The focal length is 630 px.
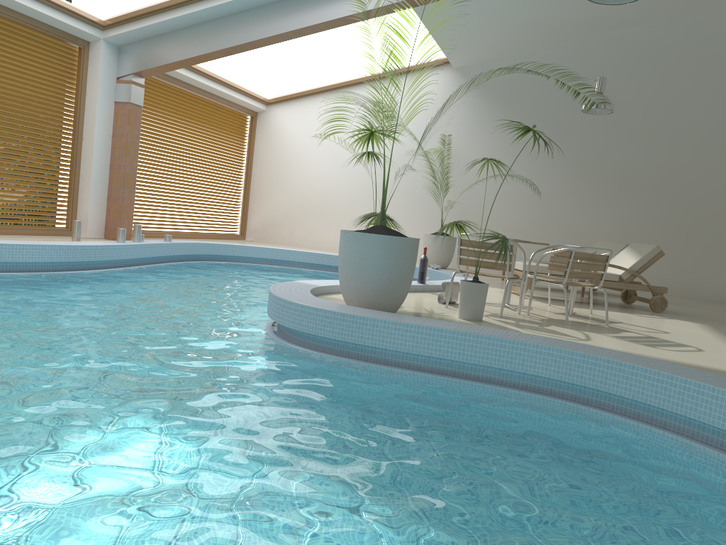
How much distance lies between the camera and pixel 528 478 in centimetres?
262

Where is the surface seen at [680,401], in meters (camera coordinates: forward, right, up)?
(3.45, 1.74, -0.71)

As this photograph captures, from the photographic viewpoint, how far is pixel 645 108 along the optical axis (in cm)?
1204

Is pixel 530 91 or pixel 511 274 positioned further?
pixel 530 91

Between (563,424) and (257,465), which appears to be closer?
(257,465)

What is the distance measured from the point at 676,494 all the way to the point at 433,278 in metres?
7.79

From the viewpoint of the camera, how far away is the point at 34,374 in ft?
10.8

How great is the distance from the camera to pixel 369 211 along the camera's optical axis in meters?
13.9

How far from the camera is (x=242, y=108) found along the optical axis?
14056 millimetres

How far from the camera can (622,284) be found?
8.06m

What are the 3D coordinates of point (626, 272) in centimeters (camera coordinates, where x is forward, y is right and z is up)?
(806, 337, 0)

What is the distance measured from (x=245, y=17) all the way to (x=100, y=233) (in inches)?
160

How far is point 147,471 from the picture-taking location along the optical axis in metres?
2.28

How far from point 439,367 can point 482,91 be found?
390 inches

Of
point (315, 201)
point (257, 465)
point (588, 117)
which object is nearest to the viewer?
point (257, 465)

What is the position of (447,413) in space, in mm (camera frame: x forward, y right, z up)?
(3432, 459, -768)

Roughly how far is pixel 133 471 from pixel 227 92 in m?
11.8

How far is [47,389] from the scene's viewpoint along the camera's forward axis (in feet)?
10.1

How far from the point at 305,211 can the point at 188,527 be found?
41.7 feet

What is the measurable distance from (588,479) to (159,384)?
2.19 m

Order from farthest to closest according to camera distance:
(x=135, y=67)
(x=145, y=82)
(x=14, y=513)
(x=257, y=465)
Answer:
(x=145, y=82), (x=135, y=67), (x=257, y=465), (x=14, y=513)

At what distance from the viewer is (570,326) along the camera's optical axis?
5.72m

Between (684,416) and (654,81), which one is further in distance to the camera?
(654,81)
